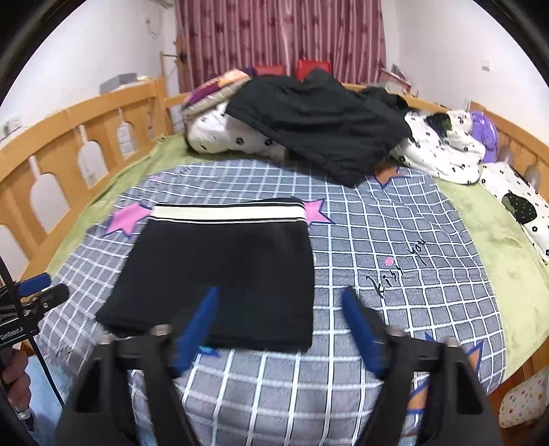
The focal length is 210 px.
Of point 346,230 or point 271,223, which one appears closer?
point 271,223

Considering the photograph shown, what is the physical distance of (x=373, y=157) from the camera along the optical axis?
0.516m

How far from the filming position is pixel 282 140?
1.792 feet

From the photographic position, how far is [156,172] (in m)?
0.663

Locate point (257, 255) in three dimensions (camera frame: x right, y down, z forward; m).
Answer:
(-0.032, 0.032, 0.314)

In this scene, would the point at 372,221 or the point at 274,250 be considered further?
the point at 372,221

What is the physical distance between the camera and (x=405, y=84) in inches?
57.22

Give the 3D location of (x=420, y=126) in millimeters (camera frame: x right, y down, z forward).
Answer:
(726, -551, 803)

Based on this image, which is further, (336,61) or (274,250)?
(336,61)

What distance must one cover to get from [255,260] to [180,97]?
43.41 inches

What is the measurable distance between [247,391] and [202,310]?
0.191 m

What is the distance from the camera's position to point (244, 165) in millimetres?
629

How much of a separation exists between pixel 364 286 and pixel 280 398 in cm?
21.4

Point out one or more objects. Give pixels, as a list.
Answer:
- dark red curtain [274, 31]
- green sheet [480, 223]

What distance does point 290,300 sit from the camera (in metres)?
0.267

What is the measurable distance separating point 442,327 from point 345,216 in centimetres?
30.3

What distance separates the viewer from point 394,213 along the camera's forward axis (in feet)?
1.478

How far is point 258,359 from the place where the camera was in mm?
234
